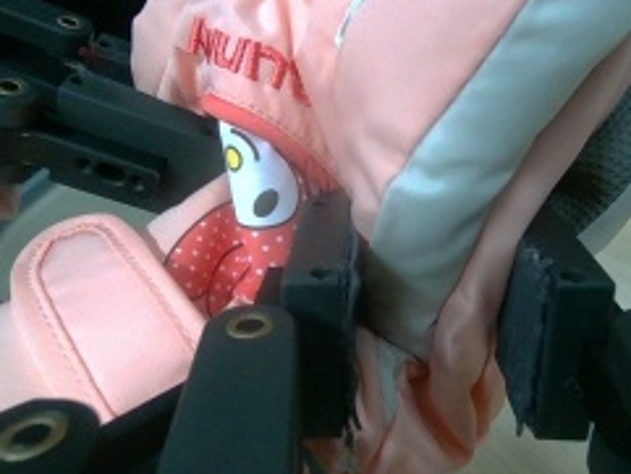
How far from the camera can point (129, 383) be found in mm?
87

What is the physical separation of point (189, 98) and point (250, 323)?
58 mm

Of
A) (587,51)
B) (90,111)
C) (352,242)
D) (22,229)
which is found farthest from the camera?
(22,229)

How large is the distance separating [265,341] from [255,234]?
0.119 feet

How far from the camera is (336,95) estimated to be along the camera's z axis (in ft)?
0.274

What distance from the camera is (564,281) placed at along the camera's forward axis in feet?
0.225

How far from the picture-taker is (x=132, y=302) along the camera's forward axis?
0.306 ft

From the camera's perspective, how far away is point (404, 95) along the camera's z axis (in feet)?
0.241

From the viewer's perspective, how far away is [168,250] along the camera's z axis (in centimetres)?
9.9

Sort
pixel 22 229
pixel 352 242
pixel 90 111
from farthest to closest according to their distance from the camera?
pixel 22 229
pixel 90 111
pixel 352 242

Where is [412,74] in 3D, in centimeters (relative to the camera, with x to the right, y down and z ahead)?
(1.3, -2.1, 7.2)

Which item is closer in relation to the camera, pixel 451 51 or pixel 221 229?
pixel 451 51

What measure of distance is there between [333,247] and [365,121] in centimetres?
1.8

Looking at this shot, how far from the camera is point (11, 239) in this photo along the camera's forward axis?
0.356 m

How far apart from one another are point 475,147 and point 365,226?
0.021 metres

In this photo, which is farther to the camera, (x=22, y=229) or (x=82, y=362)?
(x=22, y=229)

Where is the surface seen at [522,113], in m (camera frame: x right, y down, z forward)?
(0.026, -0.015, 0.069)

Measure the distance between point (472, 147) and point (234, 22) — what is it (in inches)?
1.89

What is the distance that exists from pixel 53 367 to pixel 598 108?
88 mm

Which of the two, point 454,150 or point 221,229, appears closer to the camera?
point 454,150

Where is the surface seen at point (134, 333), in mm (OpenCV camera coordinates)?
(-27, 15, 90)

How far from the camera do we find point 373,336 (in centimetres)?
9.0

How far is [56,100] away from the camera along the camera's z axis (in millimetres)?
111
